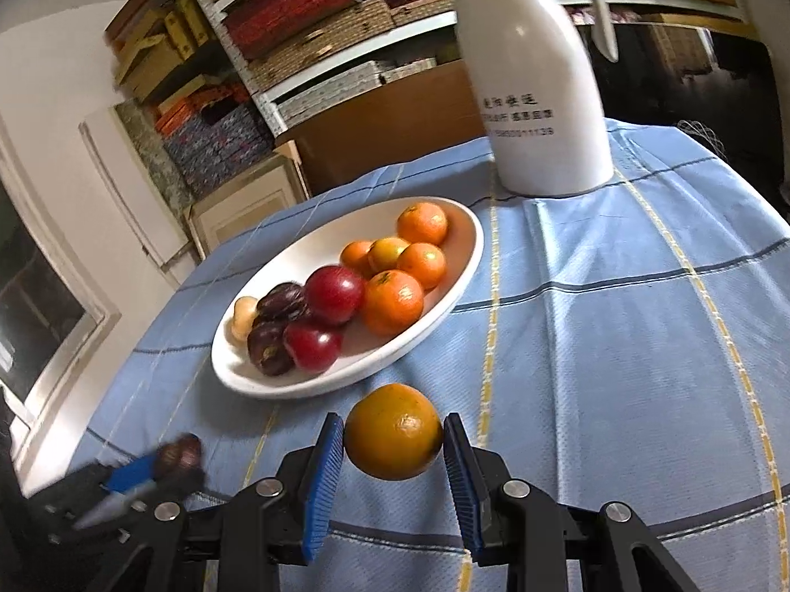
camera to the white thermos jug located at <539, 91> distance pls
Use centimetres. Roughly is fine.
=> The white thermos jug located at <539, 91> sits about 24cm away.
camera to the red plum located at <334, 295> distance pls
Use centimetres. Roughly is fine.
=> The red plum located at <334, 295> sits about 21cm away.
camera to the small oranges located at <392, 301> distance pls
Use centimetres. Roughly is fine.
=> The small oranges located at <392, 301> sits about 22cm away.
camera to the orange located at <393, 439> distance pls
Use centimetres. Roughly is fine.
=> The orange located at <393, 439> sits about 11cm away.
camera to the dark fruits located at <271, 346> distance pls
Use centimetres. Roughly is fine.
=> The dark fruits located at <271, 346> sits about 25cm away.
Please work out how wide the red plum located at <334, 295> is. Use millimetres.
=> I'd say 38mm.
